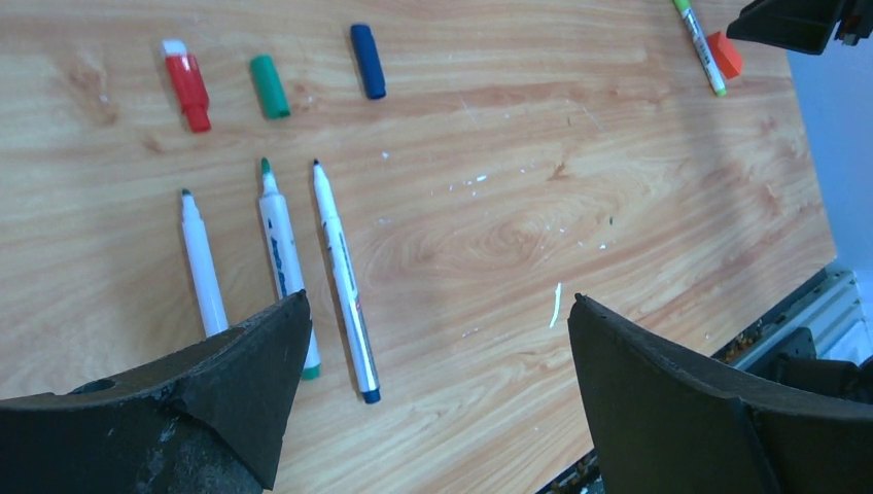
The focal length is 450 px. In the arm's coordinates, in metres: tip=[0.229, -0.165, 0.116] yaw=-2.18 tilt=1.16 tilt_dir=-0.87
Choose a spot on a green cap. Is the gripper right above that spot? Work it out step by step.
Green cap: at (265, 76)
Where the gripper would land: (345, 315)
Error right in the picture ~ -0.052 m
Error up in the picture ~ 0.116 m
Picture right, in the arm's axes = (cos(yaw), sin(yaw)) = (cos(-2.18), sin(-2.18)) = (-0.572, -0.820)
Picture up, in the arm's axes = (-sin(yaw), cos(yaw)) = (0.820, -0.572)
Move = error right * picture right + error up * picture up = -0.052 * (-0.572, -0.820) + 0.116 * (0.820, -0.572) = (0.125, -0.024) m
Target = tip + move = (0.229, -0.165) + (0.125, -0.024) = (0.354, -0.189) m
Distance to move = sqrt(0.125**2 + (-0.024)**2) = 0.127 m
Lined up (within 0.02 m)? 0.127 >= 0.02, so no
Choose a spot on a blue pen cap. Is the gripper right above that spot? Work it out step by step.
Blue pen cap: at (361, 35)
Where the gripper would land: (345, 315)
Error right in the picture ~ -0.003 m
Error up in the picture ~ 0.159 m
Picture right, in the arm's axes = (cos(yaw), sin(yaw)) = (cos(-2.18), sin(-2.18)) = (-0.572, -0.820)
Picture up, in the arm's axes = (-sin(yaw), cos(yaw)) = (0.820, -0.572)
Move = error right * picture right + error up * picture up = -0.003 * (-0.572, -0.820) + 0.159 * (0.820, -0.572) = (0.132, -0.088) m
Target = tip + move = (0.229, -0.165) + (0.132, -0.088) = (0.361, -0.253) m
Distance to move = sqrt(0.132**2 + (-0.088)**2) = 0.159 m
Lined up (within 0.02 m)? 0.159 >= 0.02, so no
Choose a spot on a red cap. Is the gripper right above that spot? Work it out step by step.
Red cap: at (195, 112)
Where the gripper would land: (345, 315)
Error right in the picture ~ -0.080 m
Error up in the picture ~ 0.090 m
Picture right, in the arm's axes = (cos(yaw), sin(yaw)) = (cos(-2.18), sin(-2.18)) = (-0.572, -0.820)
Picture up, in the arm's axes = (-sin(yaw), cos(yaw)) = (0.820, -0.572)
Move = error right * picture right + error up * picture up = -0.080 * (-0.572, -0.820) + 0.090 * (0.820, -0.572) = (0.120, 0.014) m
Target = tip + move = (0.229, -0.165) + (0.120, 0.014) = (0.349, -0.151) m
Distance to move = sqrt(0.120**2 + 0.014**2) = 0.121 m
Lined up (within 0.02 m)? 0.121 >= 0.02, so no
